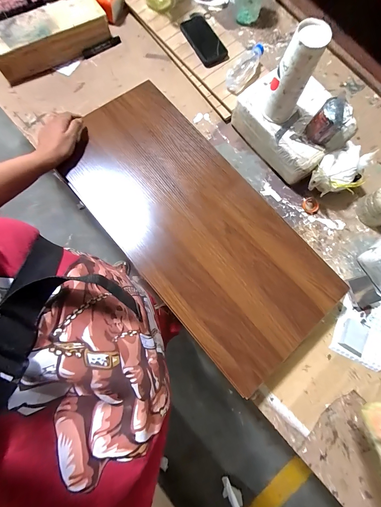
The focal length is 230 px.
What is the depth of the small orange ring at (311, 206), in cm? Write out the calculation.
Opposite edges: (310, 196), (310, 214)
True size ≈ 4.9 cm
Size in the image = 214 - 196 = 18 px
Depth = focal length * true size / size in the image = 230 * 4.9 / 18 = 62.6 cm
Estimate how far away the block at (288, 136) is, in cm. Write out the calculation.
Opposite edges: (244, 90), (318, 164)
True size ≈ 28.2 cm
Size in the image = sqrt((318 - 244)^2 + (164 - 90)^2) = 105 px
Depth = focal length * true size / size in the image = 230 * 28.2 / 105 = 61.8 cm
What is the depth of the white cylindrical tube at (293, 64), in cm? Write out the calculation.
Opposite edges: (321, 19), (268, 120)
True size ≈ 24.3 cm
Size in the image = sqrt((321 - 268)^2 + (120 - 19)^2) = 114 px
Depth = focal length * true size / size in the image = 230 * 24.3 / 114 = 49.0 cm
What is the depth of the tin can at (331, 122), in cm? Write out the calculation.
Opposite edges: (345, 99), (308, 142)
True size ≈ 13.0 cm
Size in the image = sqrt((345 - 308)^2 + (142 - 99)^2) = 57 px
Depth = focal length * true size / size in the image = 230 * 13.0 / 57 = 52.5 cm
